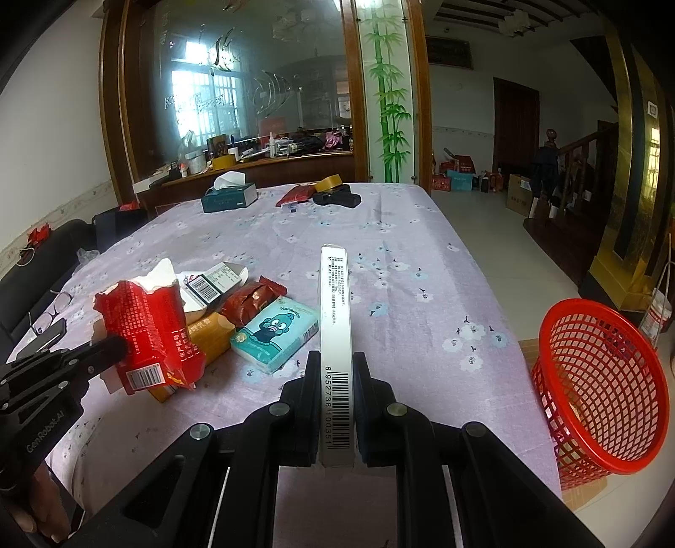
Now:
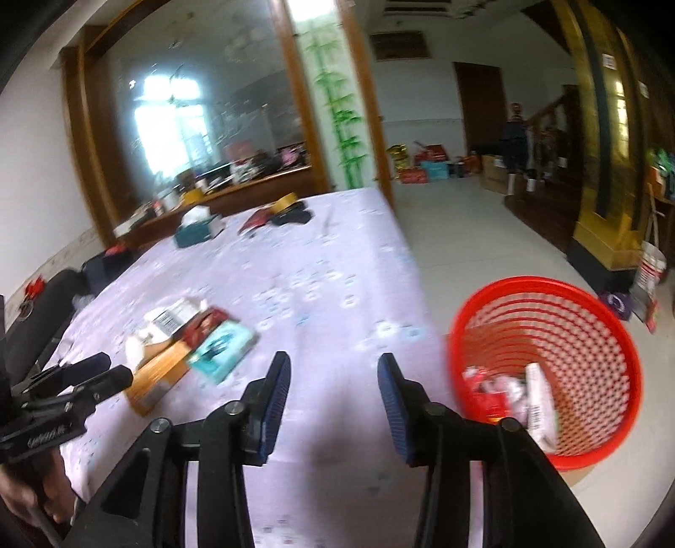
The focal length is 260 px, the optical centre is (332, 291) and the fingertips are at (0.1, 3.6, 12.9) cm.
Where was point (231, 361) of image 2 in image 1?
[293, 346]
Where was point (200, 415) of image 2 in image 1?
[249, 411]
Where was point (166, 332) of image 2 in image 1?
[201, 300]
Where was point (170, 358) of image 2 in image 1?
[208, 332]
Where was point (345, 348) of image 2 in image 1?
[431, 346]
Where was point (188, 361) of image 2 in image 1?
[232, 340]
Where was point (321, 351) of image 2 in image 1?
[405, 347]
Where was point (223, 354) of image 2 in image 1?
[284, 337]
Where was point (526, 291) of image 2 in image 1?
[585, 313]
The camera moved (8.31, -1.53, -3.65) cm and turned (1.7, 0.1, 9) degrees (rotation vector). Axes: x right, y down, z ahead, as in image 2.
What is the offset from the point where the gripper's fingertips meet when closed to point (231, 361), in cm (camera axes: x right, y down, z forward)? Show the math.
In image 1: (293, 346)
Lens distortion: too large to triangulate
Estimated depth ≈ 25.6 cm
Right of the camera ≈ -10.9 cm
Down from the camera ≈ 7.4 cm
Offset = (right, down, depth) - fingertips = (-10.9, 7.4, 25.6) - (0.1, 3.6, 12.9) = (-11.0, 3.8, 12.7) cm
If I closed now, would that point be between the fingertips? no
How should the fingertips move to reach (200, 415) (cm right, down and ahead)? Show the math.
In image 1: (249, 411)
Lens distortion: too large to triangulate
Estimated depth ≈ 21.4 cm
Right of the camera ≈ -13.3 cm
Down from the camera ≈ 12.3 cm
Offset = (right, down, depth) - fingertips = (-13.3, 12.3, 21.4) - (0.1, 3.6, 12.9) = (-13.4, 8.7, 8.5) cm
If I closed now, would that point be between the fingertips? no
